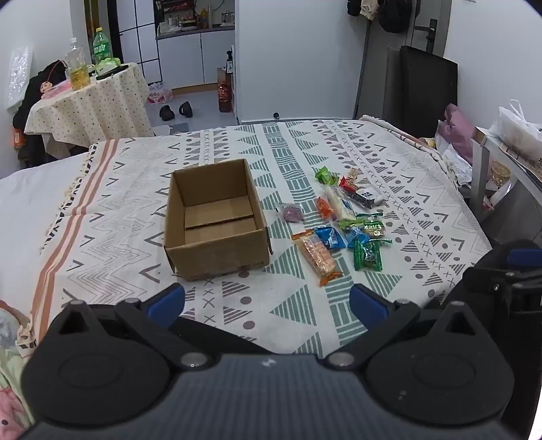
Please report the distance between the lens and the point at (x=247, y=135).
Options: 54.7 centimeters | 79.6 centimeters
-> 79.6 centimeters
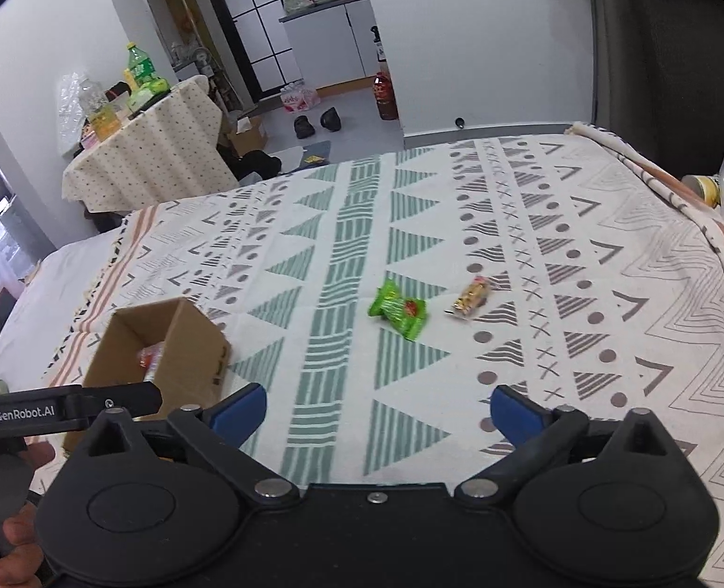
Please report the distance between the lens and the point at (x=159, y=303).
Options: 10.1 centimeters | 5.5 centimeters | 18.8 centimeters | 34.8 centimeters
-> 34.8 centimeters
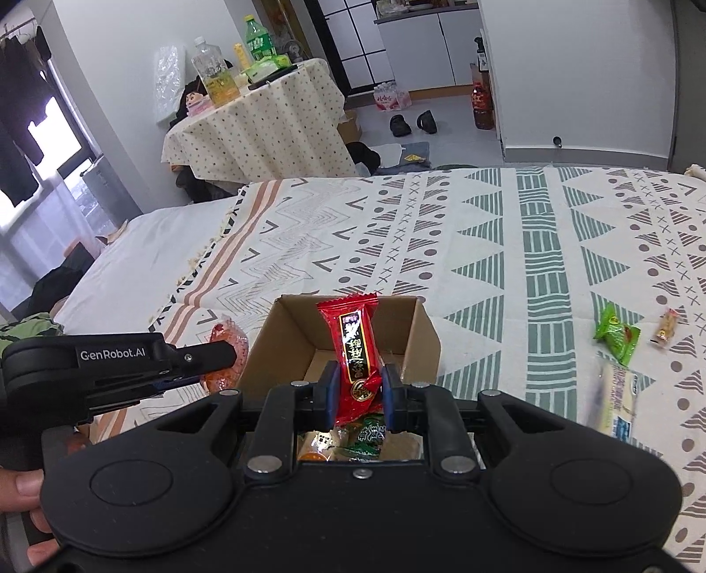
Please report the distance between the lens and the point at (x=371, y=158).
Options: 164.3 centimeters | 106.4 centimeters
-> 164.3 centimeters
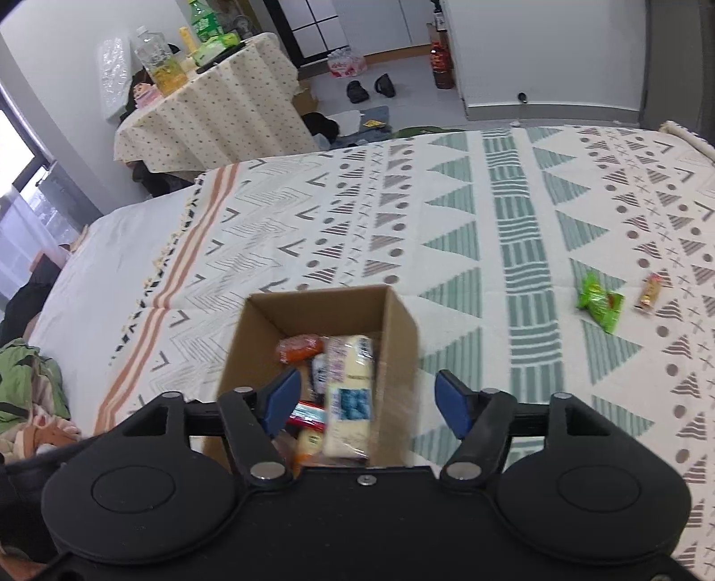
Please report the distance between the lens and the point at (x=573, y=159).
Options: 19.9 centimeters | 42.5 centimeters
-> 42.5 centimeters
